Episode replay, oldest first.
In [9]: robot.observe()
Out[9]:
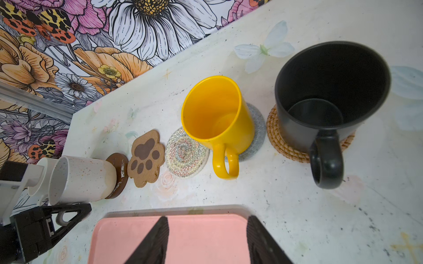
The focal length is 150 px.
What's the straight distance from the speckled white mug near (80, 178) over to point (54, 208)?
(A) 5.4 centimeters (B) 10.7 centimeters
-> A
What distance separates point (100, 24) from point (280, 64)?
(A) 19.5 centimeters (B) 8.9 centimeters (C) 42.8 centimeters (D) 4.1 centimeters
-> C
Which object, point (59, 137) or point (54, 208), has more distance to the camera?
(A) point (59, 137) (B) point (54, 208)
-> A
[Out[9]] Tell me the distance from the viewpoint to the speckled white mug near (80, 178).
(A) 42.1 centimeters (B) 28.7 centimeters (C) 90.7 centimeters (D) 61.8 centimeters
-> B
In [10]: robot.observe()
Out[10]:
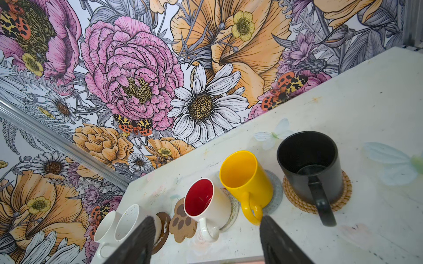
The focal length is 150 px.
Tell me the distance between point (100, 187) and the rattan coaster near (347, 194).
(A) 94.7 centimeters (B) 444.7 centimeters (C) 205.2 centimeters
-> A
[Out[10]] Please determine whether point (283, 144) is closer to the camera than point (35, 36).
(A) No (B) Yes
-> B
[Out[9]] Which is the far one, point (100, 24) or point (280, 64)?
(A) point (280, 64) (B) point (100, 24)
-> B
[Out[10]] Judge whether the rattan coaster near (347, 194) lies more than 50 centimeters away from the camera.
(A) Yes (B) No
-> B
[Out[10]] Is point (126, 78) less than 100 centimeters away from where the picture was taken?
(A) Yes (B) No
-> A
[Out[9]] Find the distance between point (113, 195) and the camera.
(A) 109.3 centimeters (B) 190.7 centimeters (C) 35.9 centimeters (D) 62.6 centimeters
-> C
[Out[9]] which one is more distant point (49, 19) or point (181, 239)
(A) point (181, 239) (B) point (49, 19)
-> B
